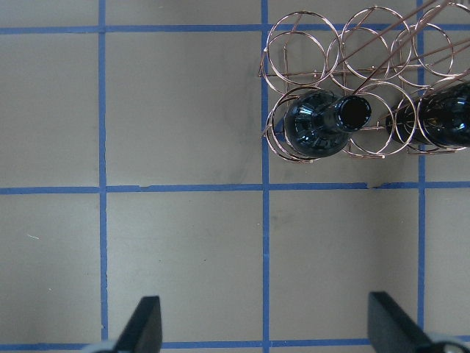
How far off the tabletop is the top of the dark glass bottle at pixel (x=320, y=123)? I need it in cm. 25.6
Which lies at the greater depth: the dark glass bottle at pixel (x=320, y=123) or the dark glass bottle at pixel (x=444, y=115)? dark glass bottle at pixel (x=444, y=115)
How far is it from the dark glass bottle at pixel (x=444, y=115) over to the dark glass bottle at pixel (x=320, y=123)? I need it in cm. 15.7
